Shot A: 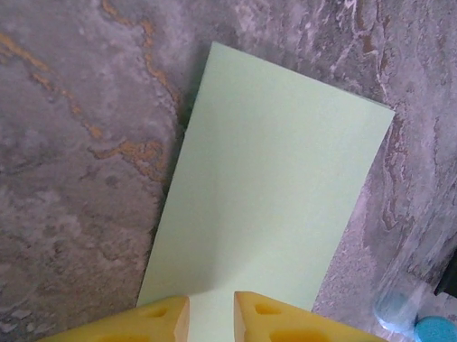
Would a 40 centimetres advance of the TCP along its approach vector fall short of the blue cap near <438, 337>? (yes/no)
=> no
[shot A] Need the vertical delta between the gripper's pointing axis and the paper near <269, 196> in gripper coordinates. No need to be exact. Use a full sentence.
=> The TCP, moving up or down in the tool frame to center on the paper near <269, 196>, needs to go 3 centimetres up.
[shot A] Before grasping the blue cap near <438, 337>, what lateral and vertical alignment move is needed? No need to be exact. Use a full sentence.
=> The end effector points straight at the blue cap near <438, 337> after shifting 24 centimetres right and 24 centimetres down.
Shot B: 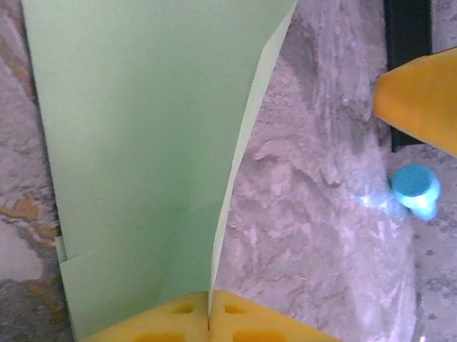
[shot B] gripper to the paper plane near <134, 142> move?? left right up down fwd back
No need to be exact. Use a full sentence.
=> Measured from the fingertips in the gripper frame, the paper plane near <134, 142> lies 2 centimetres left, 4 centimetres up and 2 centimetres forward.
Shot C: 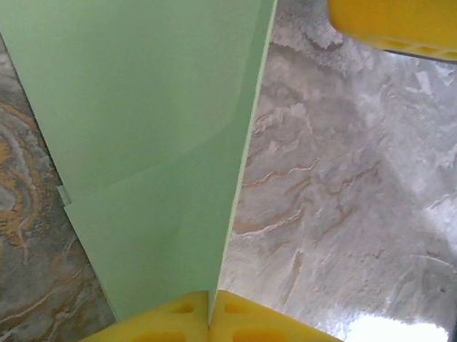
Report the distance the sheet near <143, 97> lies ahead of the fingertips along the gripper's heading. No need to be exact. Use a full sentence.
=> Moving straight along its axis, the tool tip reaches the level of the sheet near <143, 97> after 4 centimetres.
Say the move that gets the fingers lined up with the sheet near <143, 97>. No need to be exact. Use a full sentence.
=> Relative to where the gripper currently aims, the sheet near <143, 97> lies 2 centimetres left and 5 centimetres up.
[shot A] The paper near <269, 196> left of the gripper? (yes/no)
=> no
